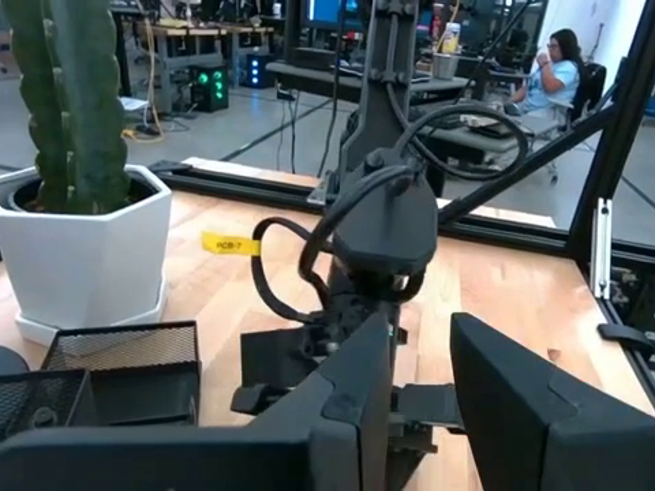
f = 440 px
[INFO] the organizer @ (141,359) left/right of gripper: left
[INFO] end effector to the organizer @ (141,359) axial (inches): 8.6
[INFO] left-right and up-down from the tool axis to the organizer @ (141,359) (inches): left by 8.2 / down by 6.2
